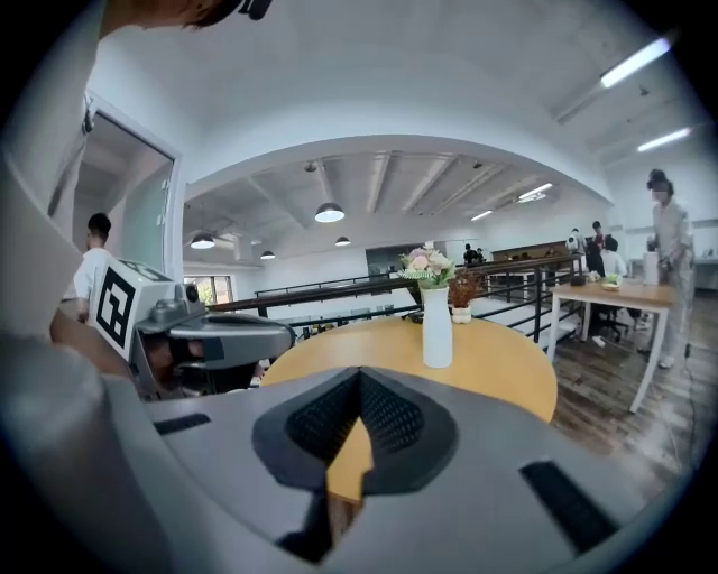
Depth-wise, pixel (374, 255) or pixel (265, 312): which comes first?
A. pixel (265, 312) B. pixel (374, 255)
A. pixel (265, 312)
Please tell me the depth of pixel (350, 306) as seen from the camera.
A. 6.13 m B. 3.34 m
A. 6.13 m
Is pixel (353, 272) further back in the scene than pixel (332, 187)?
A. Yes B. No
A. Yes
